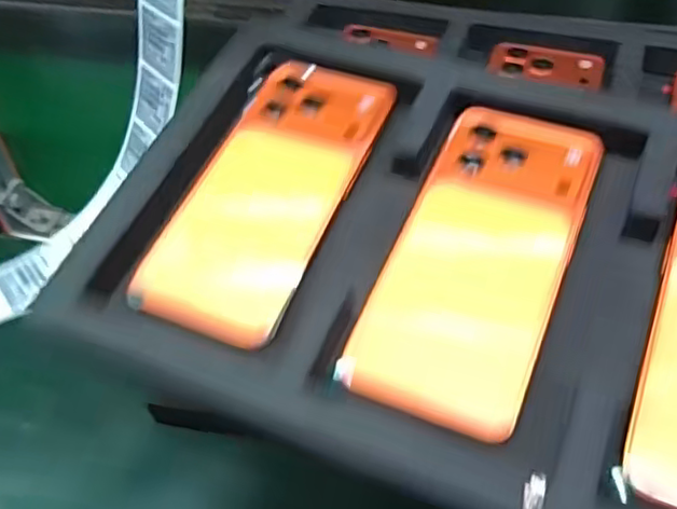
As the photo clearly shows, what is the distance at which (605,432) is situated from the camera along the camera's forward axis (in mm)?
262

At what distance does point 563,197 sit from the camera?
0.32 meters

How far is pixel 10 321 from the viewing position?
40.5cm

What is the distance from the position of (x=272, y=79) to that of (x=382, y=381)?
0.627ft

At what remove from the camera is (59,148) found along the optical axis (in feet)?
2.53

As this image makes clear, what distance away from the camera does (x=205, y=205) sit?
0.35 m

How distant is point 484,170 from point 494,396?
117 millimetres

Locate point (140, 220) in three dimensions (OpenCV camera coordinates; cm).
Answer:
(-9.9, -1.7, 33.7)

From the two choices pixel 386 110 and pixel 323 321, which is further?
pixel 386 110

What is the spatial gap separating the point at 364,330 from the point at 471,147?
0.378 ft

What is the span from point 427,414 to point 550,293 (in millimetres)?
77

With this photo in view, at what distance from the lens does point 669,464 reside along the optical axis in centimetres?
25.0

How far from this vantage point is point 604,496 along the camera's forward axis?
25.0 centimetres

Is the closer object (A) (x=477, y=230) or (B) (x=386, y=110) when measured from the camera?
(A) (x=477, y=230)

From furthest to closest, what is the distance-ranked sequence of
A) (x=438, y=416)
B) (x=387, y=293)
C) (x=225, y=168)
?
(x=225, y=168) → (x=387, y=293) → (x=438, y=416)

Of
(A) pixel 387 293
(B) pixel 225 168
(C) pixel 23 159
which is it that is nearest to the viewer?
(A) pixel 387 293

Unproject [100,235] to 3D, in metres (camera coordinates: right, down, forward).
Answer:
(-0.114, -0.009, 0.323)

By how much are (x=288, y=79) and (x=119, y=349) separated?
177 millimetres

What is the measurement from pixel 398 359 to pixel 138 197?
0.509 ft

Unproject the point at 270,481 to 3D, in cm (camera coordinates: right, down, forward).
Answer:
(-5.5, 18.4, 54.7)

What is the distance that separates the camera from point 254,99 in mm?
377

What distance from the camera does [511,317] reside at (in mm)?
293
